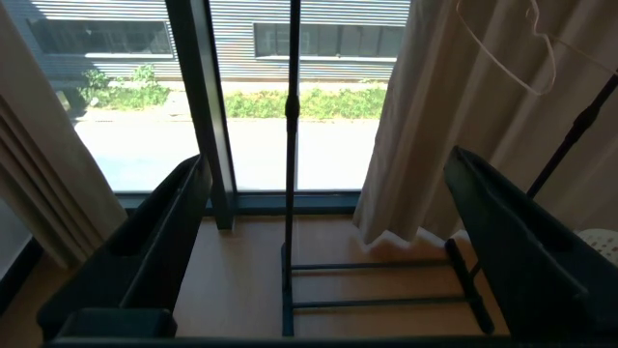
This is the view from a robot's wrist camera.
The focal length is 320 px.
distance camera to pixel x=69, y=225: 115.9 cm
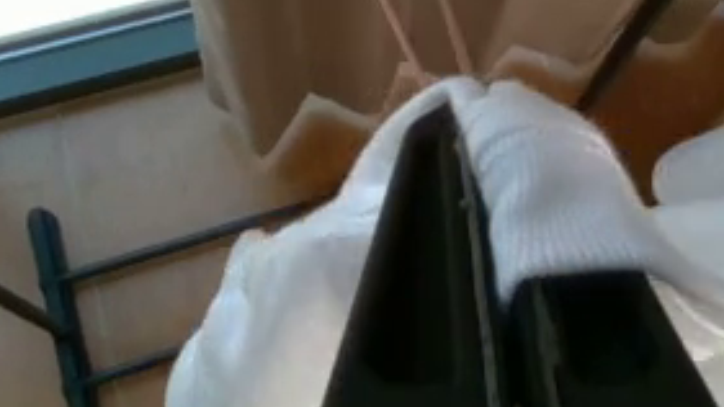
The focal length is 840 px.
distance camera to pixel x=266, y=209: 134.9 cm
